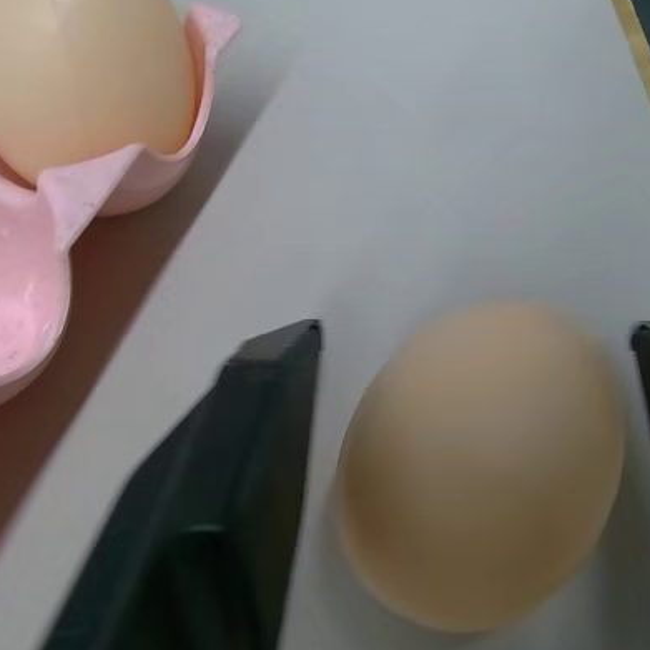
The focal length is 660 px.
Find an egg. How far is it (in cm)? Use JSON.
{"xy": [479, 464], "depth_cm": 8.2}
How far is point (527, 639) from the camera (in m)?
0.088
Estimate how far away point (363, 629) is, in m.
0.089
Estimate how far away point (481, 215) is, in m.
0.125
